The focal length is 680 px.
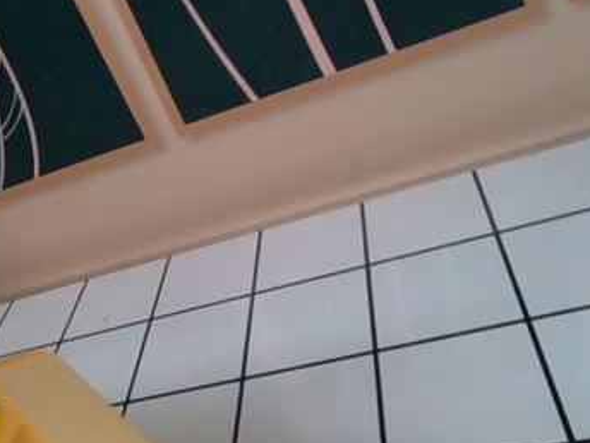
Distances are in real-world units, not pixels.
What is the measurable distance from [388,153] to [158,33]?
0.784ft

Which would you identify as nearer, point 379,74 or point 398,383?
point 398,383

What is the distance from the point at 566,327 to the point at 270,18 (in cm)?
34.3

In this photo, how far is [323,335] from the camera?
20.15 inches

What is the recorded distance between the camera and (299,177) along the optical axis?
67.5 centimetres

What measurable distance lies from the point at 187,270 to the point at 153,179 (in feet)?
0.34

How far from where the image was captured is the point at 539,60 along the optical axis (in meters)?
0.61

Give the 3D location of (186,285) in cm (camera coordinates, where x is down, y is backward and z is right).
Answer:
(6.1, -63.0, -10.3)

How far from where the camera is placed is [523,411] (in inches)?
15.84

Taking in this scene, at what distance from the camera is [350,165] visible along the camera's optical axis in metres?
0.67

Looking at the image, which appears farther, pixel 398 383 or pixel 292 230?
pixel 292 230

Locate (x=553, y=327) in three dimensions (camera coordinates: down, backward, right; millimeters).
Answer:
(67, -449, 161)

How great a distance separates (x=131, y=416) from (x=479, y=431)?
0.836 ft

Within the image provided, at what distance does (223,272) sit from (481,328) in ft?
0.82

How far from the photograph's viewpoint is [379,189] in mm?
658

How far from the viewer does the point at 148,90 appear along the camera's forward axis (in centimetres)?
63.3

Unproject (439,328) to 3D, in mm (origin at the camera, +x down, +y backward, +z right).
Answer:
(74, -478, 98)

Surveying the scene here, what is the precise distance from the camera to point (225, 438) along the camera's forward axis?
45.6cm

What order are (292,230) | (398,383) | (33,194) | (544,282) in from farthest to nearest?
(33,194)
(292,230)
(544,282)
(398,383)

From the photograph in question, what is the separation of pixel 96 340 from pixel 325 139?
0.28 metres

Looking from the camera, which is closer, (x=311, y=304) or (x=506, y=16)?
(x=311, y=304)

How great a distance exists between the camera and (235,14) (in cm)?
59.6

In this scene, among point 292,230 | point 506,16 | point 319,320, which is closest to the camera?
point 319,320
